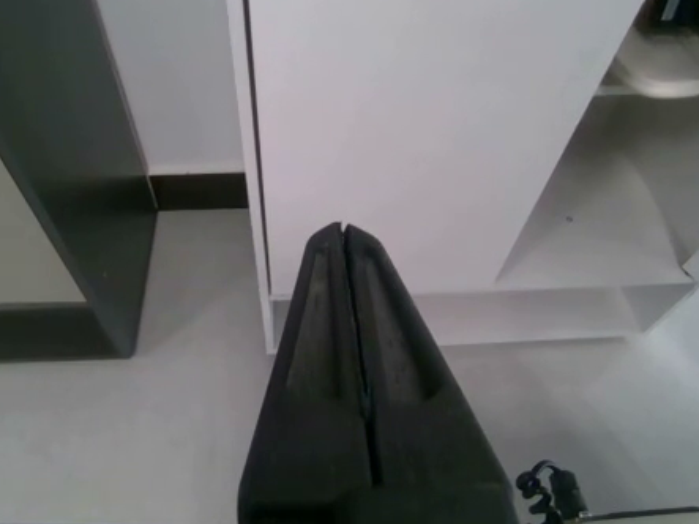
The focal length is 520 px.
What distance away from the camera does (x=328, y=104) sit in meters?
0.332

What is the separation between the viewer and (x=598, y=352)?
0.601m

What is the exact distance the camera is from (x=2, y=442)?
483 millimetres

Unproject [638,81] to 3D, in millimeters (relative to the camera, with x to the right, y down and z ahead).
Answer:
(204, -129, 386)

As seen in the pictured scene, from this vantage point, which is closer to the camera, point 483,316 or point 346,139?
point 346,139

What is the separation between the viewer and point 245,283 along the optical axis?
2.031 ft

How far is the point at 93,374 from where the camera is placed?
53.1 cm

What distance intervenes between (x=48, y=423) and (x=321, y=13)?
0.471 meters

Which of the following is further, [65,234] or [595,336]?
[595,336]

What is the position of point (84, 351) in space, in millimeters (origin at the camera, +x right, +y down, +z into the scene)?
(-283, 95, 525)

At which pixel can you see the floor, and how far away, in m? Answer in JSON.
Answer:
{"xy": [35, 431], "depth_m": 0.492}

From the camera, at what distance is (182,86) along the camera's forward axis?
1.839 ft

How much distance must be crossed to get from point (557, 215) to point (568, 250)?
0.044 m

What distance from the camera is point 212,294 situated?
0.603 meters

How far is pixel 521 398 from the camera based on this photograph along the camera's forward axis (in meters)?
0.563

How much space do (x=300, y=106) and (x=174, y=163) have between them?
1.178 ft

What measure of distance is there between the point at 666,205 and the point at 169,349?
541 millimetres
